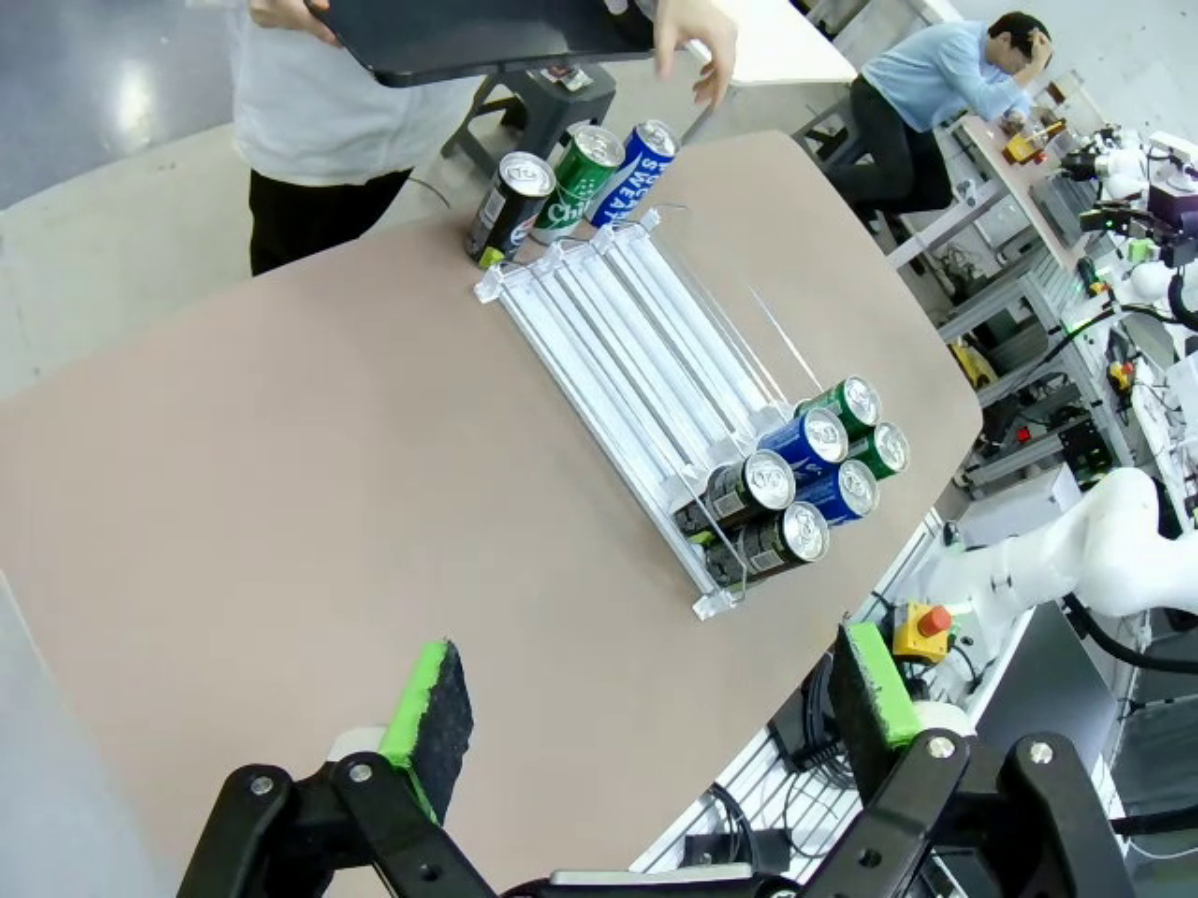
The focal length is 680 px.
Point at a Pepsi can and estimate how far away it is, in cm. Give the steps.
Location: (813, 444)
Opposite edges: (791, 421), (824, 473)
Span in pixels = √((824 − 791)² + (473 − 421)²) = 62 px
Real span ≈ 5.4 cm
Depth = focal length × real span ÷ span in pixels = 680 × 5.4 ÷ 62 = 59.2 cm
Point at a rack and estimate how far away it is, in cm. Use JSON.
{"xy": [650, 360], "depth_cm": 68.5}
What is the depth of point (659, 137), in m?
0.63
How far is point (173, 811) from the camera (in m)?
0.36
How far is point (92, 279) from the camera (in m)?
1.20
